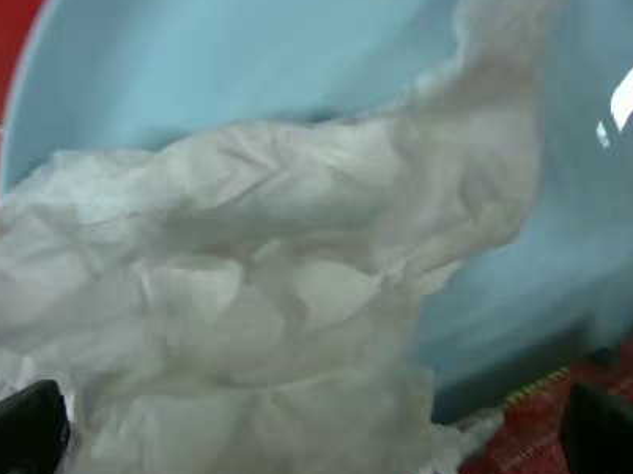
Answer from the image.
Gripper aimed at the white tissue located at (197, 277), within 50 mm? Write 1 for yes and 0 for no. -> 1
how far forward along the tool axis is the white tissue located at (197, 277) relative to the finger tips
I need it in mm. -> 30 mm
